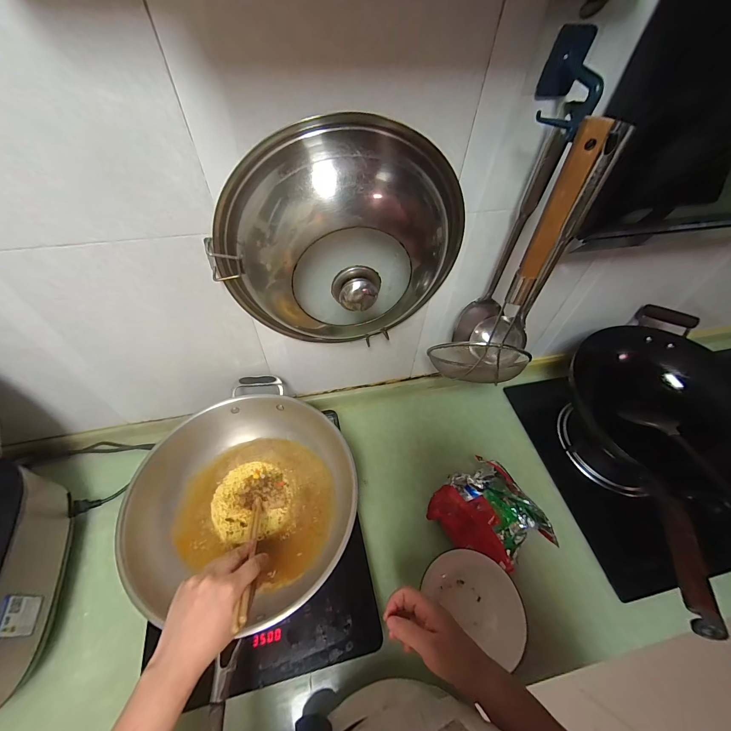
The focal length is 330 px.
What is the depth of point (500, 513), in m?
0.53
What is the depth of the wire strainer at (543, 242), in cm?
44.8
